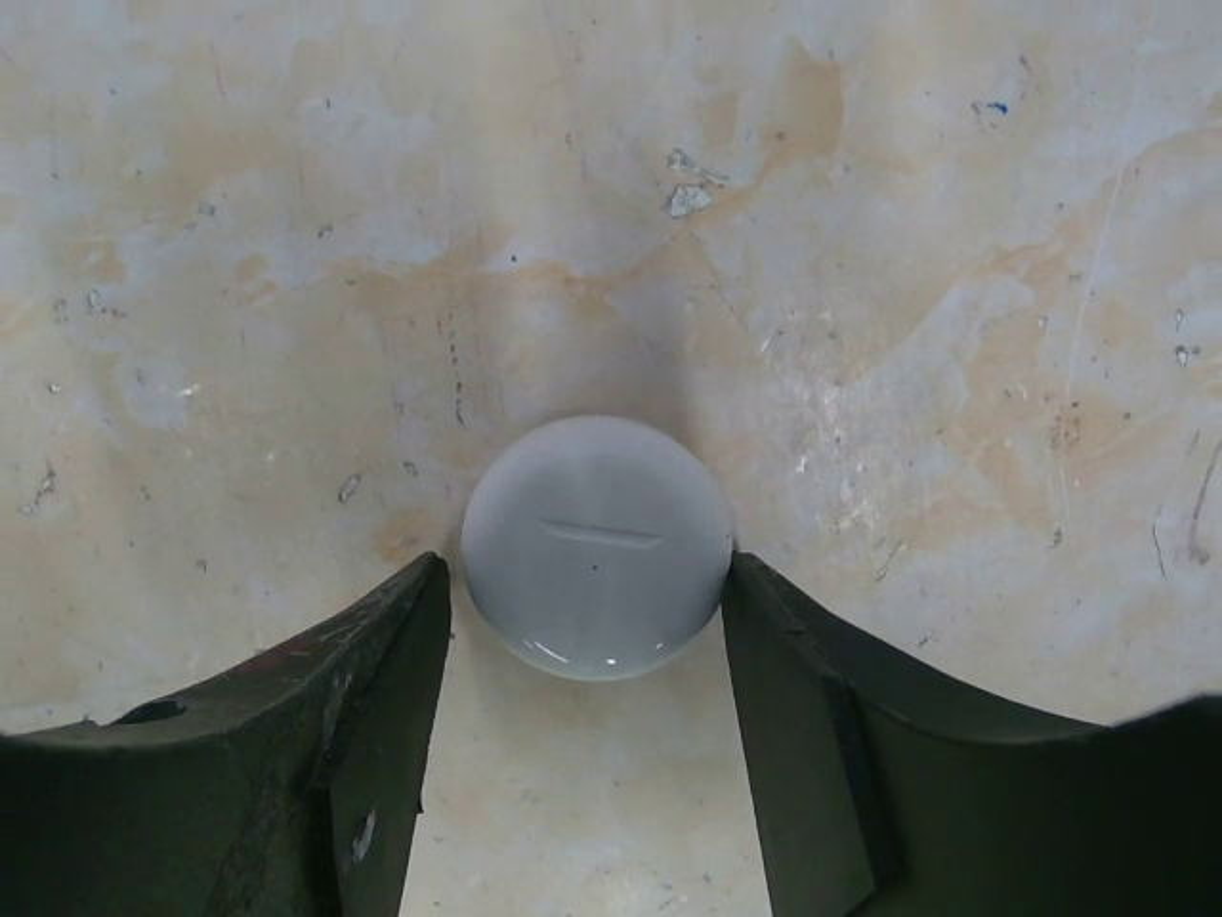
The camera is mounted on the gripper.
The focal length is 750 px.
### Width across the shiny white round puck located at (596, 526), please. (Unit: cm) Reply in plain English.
The width of the shiny white round puck located at (596, 526) is 5 centimeters.

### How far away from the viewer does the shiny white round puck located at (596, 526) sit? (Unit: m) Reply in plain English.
Looking through the camera, the shiny white round puck located at (596, 526) is about 0.13 meters away.

